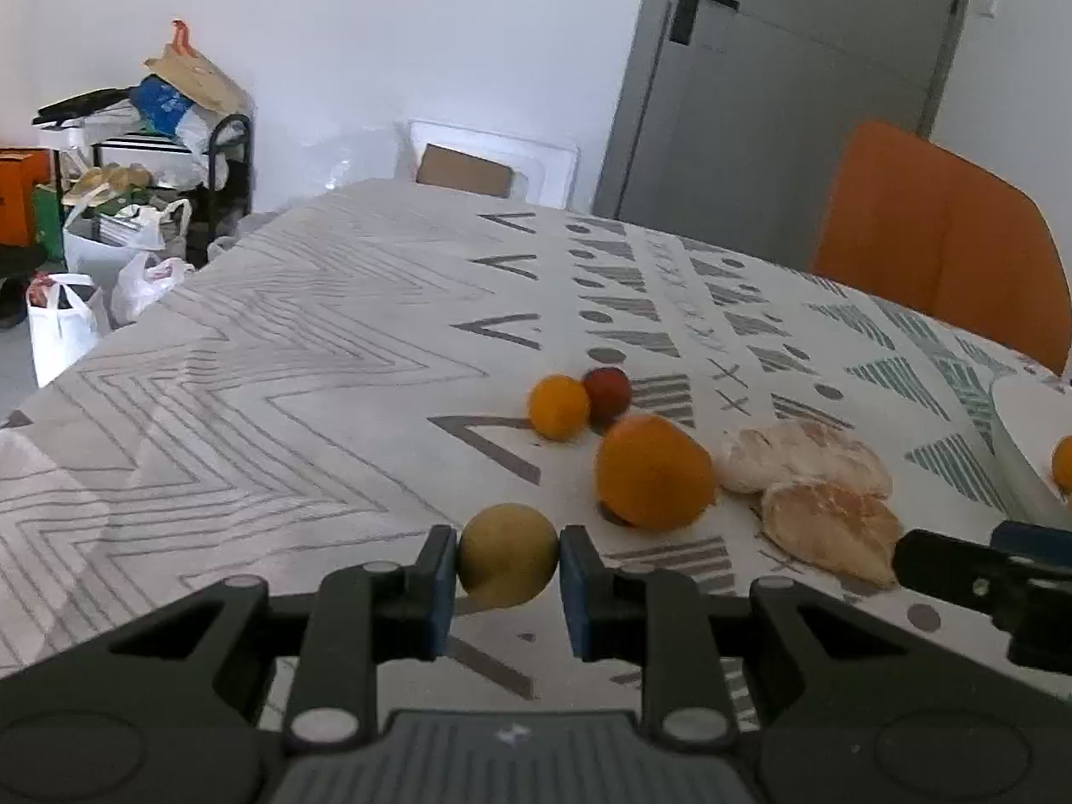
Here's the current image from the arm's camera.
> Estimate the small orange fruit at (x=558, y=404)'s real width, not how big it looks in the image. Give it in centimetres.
It's about 2.4 cm across.
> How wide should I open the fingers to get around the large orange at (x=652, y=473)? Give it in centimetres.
About 4.3 cm, judging by the image.
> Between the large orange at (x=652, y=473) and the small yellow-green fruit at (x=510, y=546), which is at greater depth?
Farther: the large orange
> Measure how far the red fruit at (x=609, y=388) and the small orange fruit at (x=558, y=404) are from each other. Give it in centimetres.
Looks like 2.7 cm.
